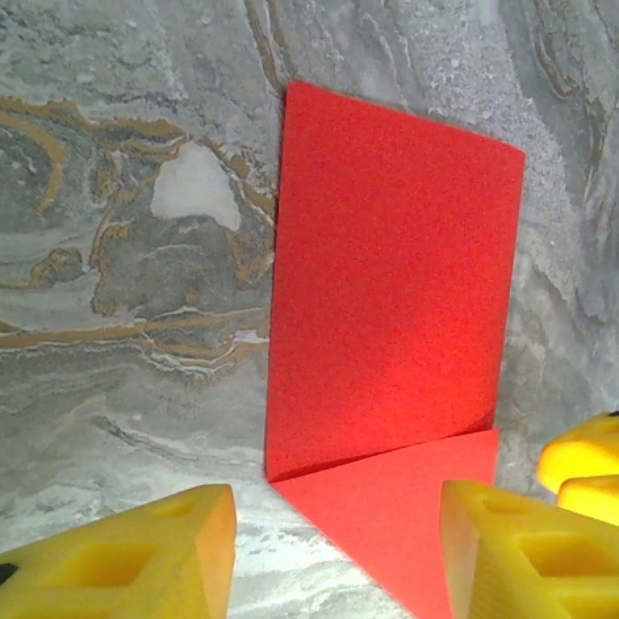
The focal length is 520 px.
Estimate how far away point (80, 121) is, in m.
0.098
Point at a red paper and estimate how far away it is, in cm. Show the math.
Position in the image: (397, 216)
Edges: (361, 564), (406, 115)
Apparent size = sqrt((406 - 361)**2 + (564 - 115)**2) = 451 px
Actual size ~ 14.0 cm
Distance = focal length * actual size / apparent size = 520 * 14.0 / 451 = 16.1 cm
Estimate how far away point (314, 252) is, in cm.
13.7
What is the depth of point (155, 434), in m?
0.115
